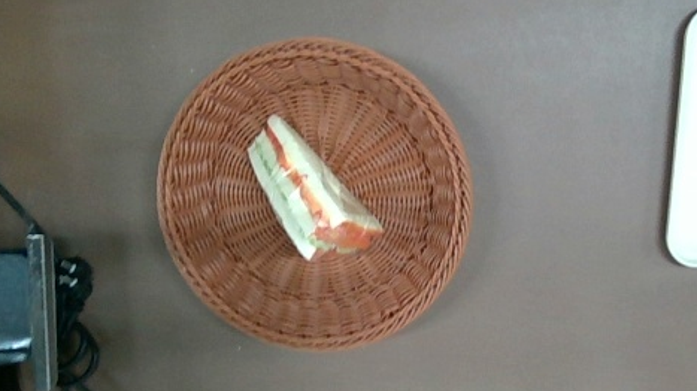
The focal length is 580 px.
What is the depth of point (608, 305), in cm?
62.9
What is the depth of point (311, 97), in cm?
56.4
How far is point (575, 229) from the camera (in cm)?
61.1
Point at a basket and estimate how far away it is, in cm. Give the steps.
Location: (381, 132)
Edge pixels: (158, 194), (470, 194)
Apparent size = 470 − 158 = 312 px
Physical size ≈ 29.0 cm
Distance = focal length × physical size / apparent size = 580 × 29.0 / 312 = 53.9 cm
